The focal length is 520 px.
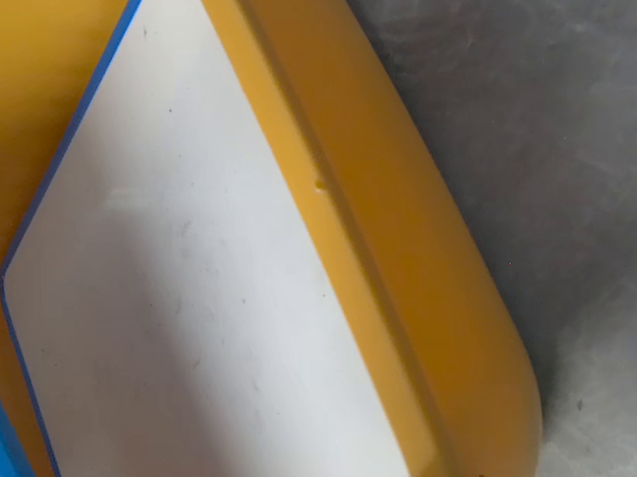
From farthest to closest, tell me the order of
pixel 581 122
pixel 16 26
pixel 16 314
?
pixel 16 314 → pixel 16 26 → pixel 581 122

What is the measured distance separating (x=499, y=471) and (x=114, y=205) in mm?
223

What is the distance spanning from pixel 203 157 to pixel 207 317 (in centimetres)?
6.0

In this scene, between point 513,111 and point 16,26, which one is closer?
point 513,111

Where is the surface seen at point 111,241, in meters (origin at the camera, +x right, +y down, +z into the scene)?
(-0.092, 0.001, 0.285)

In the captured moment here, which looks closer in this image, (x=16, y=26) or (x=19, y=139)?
(x=16, y=26)

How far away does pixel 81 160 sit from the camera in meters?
0.294

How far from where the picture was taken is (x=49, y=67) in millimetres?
270

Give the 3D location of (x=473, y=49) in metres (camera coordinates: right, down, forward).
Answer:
(0.046, -0.053, 0.147)

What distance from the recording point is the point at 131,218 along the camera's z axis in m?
0.269

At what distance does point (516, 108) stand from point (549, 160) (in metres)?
0.017

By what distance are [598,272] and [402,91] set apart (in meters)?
0.083

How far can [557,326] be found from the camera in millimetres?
138

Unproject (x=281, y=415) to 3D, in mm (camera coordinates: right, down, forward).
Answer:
(-10, 60, 202)

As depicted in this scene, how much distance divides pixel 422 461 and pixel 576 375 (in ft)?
0.240

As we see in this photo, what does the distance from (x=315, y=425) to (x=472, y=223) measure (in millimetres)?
89

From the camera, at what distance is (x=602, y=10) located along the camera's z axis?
118 millimetres

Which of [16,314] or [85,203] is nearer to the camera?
[85,203]

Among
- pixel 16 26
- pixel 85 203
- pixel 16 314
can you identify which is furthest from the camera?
pixel 16 314

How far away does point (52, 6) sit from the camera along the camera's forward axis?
9.67 inches

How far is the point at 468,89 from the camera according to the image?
0.494 feet

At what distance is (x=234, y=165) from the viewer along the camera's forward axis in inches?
8.28

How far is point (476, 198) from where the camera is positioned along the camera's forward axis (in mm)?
153
